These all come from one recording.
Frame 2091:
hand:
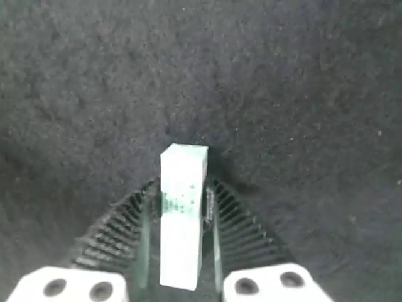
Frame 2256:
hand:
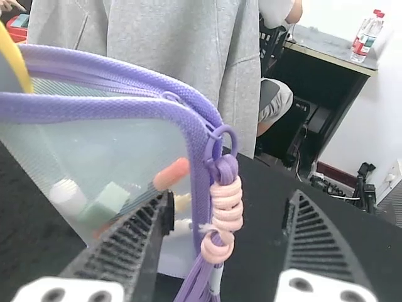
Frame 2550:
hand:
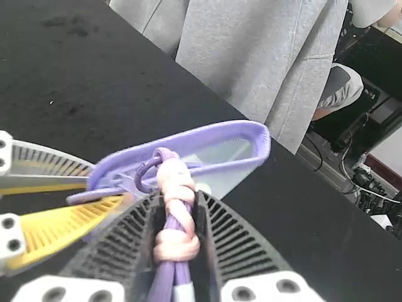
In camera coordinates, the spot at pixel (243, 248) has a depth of 9.3 centimeters.
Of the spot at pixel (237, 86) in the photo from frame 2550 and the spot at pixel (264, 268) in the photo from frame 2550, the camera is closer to the spot at pixel (264, 268) in the photo from frame 2550.
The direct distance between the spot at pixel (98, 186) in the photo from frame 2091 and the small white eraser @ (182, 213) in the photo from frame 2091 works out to 4.4 centimeters.
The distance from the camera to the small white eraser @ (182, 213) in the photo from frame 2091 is 12.3 centimeters.
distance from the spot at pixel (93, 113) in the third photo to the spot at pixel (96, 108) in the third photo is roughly 1.0 centimeters
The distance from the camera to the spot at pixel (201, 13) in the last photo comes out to 56.2 centimeters.
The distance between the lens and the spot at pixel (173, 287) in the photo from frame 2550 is 10.0 centimeters.
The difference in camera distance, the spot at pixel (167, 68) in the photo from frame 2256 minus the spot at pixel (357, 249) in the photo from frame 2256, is 19.8 centimeters.
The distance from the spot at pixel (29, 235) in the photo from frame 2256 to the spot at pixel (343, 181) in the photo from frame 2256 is 188.0 centimeters.
